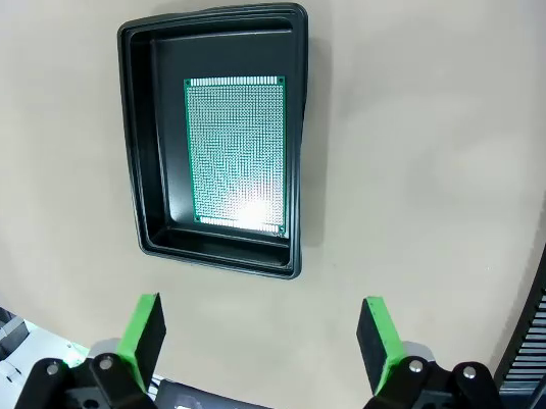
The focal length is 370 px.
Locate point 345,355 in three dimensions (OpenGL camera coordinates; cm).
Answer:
(6.9, -14.1, -31.8)

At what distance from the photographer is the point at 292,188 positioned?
0.242 metres

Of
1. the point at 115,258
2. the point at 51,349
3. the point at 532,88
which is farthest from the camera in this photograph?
the point at 51,349

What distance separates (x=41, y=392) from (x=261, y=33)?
241 mm

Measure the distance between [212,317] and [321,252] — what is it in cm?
13.6

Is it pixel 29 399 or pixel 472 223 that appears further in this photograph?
pixel 472 223

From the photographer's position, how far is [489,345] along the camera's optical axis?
273 mm

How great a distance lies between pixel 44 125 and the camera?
0.322 metres

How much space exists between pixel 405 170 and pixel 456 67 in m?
0.081

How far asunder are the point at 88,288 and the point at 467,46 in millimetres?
447

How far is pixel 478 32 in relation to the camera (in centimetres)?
19.6

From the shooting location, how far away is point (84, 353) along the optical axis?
0.678m

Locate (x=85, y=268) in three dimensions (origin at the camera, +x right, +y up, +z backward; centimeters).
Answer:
(-21.6, -7.5, -37.8)

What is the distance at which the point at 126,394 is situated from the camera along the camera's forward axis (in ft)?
0.253

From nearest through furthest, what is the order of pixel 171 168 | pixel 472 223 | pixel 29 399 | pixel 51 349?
1. pixel 29 399
2. pixel 472 223
3. pixel 171 168
4. pixel 51 349

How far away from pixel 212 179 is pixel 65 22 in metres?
0.210

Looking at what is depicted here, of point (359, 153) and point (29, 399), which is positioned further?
point (359, 153)

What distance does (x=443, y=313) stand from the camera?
0.275 metres

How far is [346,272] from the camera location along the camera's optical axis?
28.7 cm

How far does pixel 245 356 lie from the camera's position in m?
0.354

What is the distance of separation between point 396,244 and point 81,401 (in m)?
0.237

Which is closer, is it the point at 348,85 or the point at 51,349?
the point at 348,85

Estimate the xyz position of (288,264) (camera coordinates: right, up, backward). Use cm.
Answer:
(1.1, -4.4, -26.6)
